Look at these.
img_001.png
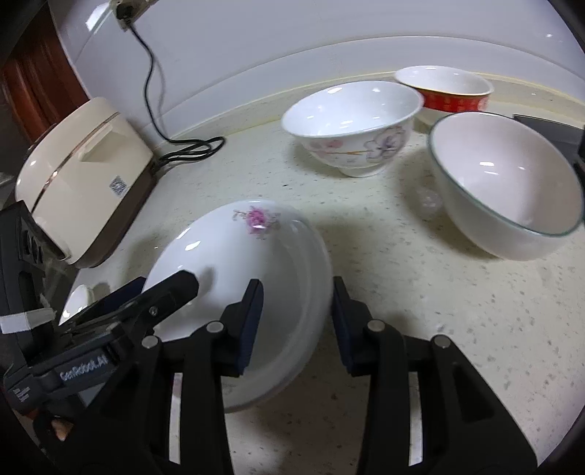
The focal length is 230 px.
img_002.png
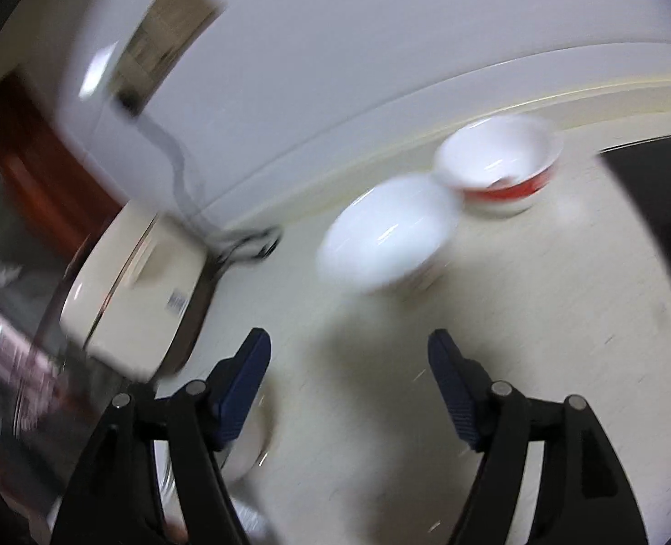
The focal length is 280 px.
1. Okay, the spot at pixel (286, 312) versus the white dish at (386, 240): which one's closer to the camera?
white dish at (386, 240)
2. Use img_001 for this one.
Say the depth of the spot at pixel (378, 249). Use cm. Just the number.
14.2
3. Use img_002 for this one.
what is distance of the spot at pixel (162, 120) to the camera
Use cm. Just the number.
32.4
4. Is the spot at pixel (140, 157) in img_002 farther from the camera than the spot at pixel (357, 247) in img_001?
yes
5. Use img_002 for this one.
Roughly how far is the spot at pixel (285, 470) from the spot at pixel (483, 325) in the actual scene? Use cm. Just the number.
18.7
